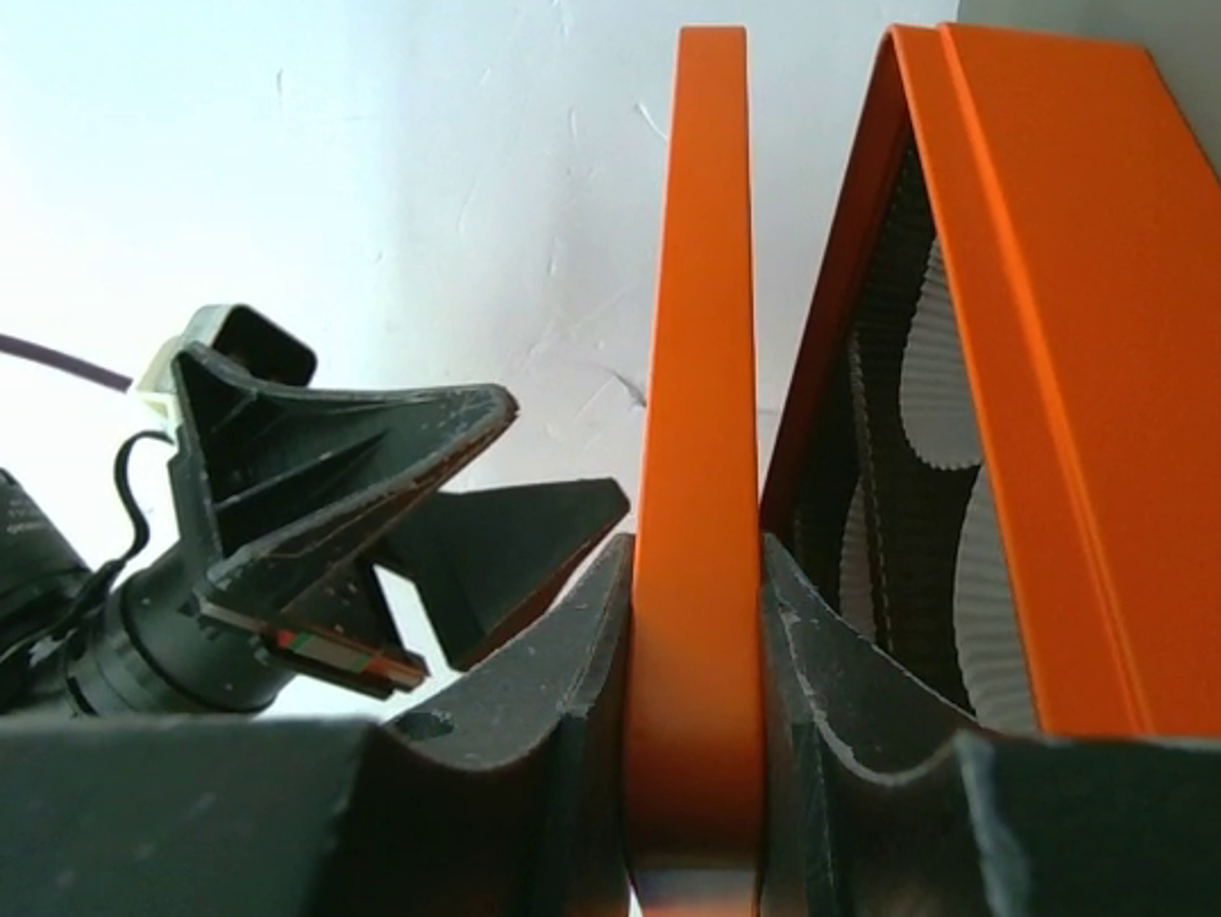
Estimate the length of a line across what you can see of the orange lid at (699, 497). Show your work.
Physical span ≈ 1.6 cm
Opposite edges: (638, 497), (756, 497)
Span in pixels = 756 - 638 = 118 px
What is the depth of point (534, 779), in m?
0.062
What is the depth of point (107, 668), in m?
0.258
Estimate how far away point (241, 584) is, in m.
0.216
